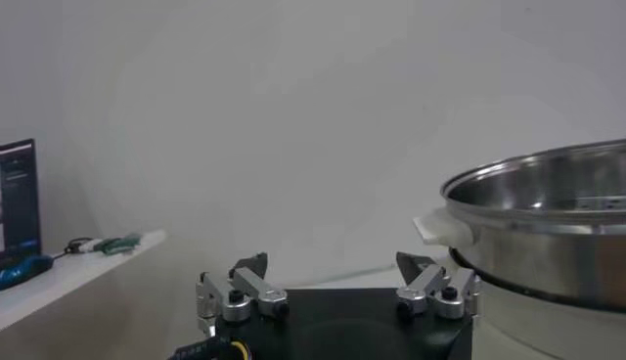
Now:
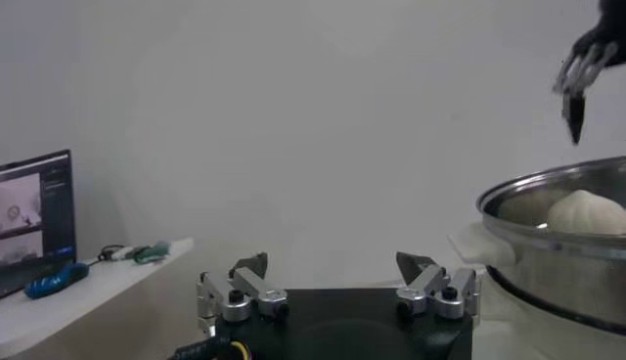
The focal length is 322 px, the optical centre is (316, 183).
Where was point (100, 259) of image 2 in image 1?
[66, 252]
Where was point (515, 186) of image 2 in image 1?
[477, 175]
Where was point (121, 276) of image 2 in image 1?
[89, 267]
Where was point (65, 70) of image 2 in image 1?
[26, 55]
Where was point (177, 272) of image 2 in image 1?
[150, 265]
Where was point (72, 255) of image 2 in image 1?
[37, 249]
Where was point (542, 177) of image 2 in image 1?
[502, 166]
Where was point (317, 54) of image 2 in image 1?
[291, 45]
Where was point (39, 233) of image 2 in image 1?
[1, 226]
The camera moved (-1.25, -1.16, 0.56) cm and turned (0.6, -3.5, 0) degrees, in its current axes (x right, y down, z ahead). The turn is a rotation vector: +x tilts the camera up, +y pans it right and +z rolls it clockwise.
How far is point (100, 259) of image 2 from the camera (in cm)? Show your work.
In image 1: (66, 252)
Lens distortion: small
With the camera's turn undone = (66, 252) rotated by (-0.6, 3.5, 0) degrees = (96, 252)
Disparity in y = 252 - 259 = -7 px, too small to triangulate
Depth by eye: about 61.1 cm
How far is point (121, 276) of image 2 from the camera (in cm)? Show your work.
In image 1: (89, 267)
Lens distortion: small
With the camera's turn undone = (89, 267) rotated by (-0.6, 3.5, 0) degrees = (117, 267)
Disparity in y = 267 - 276 = -9 px, too small to triangulate
Depth by eye: about 47.4 cm
